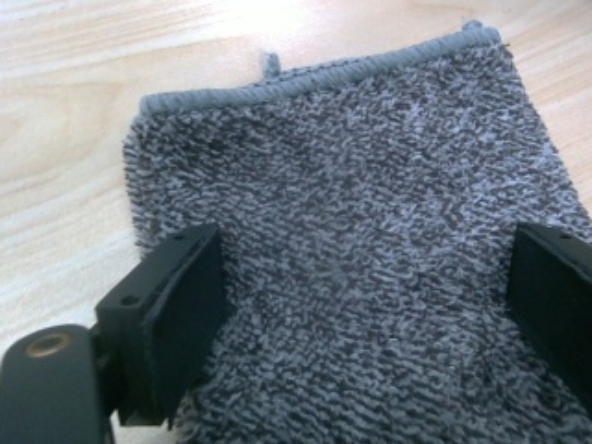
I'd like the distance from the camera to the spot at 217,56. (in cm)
14.2
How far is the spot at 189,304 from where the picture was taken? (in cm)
7.6
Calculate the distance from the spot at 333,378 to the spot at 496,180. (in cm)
6.9
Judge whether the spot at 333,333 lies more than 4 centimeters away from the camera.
Yes.
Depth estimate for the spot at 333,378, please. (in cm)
8.6
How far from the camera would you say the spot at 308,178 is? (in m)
0.103
